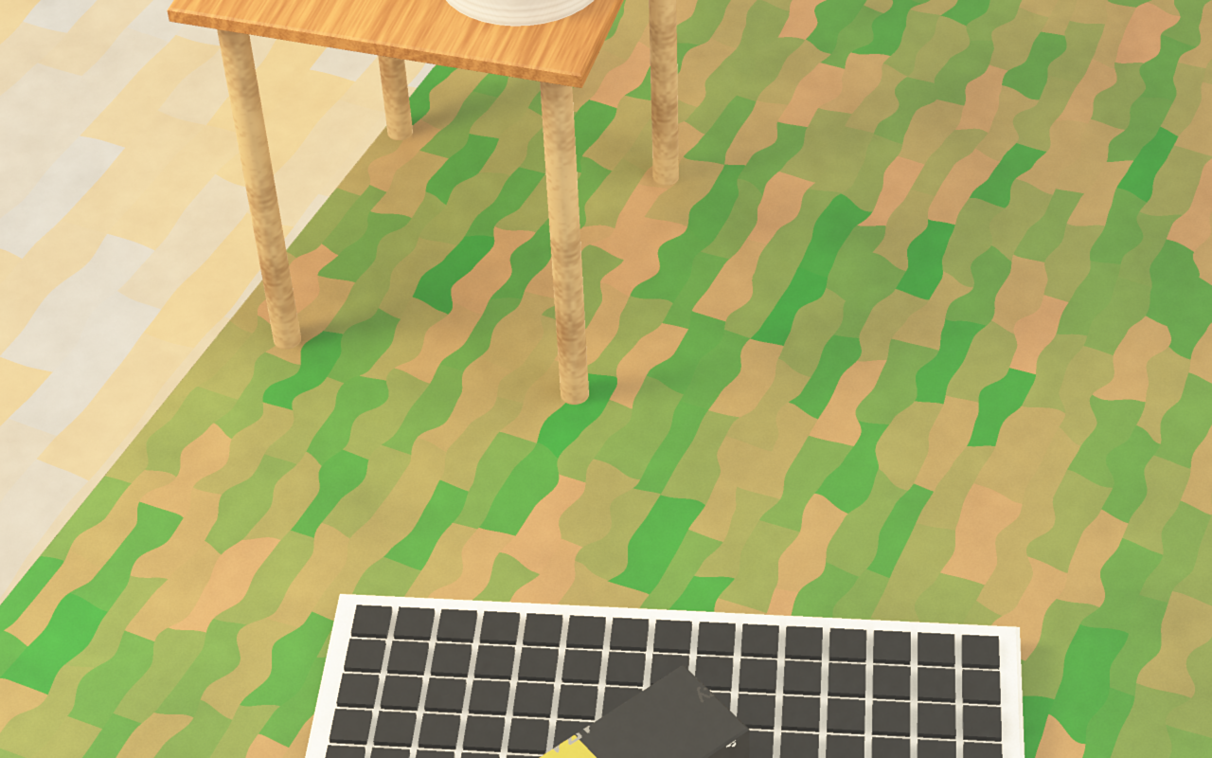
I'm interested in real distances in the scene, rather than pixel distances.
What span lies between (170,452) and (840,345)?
331mm

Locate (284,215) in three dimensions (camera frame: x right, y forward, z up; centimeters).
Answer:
(-32.6, 248.6, 16.6)

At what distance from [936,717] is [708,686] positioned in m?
0.10

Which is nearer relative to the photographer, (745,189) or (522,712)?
(522,712)

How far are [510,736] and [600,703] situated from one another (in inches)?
1.66

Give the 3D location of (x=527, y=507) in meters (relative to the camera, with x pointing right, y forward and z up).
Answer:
(-0.036, 1.145, -0.060)

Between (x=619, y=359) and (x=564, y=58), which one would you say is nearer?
(x=564, y=58)

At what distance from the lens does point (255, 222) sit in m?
1.17

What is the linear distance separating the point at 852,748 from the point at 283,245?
14.68 inches

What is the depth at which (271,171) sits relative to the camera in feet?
3.76

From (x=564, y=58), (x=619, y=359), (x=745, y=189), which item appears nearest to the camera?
(x=564, y=58)

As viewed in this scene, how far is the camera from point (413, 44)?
1.04m

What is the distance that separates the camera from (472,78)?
1370 millimetres

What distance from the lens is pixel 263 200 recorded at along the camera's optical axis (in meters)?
1.15

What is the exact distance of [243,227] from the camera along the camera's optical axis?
8.120 feet

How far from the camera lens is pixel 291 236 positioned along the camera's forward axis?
246.4cm

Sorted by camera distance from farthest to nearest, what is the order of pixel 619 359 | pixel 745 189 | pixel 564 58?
pixel 745 189 > pixel 619 359 > pixel 564 58

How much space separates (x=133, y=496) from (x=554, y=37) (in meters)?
0.31

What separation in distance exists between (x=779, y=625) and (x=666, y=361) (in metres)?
0.18

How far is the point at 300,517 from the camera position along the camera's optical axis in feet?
3.75

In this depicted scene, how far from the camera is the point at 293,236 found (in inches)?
96.99

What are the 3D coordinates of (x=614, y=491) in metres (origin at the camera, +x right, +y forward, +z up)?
(0.004, 1.150, -0.053)

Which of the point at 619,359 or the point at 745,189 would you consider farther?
the point at 745,189
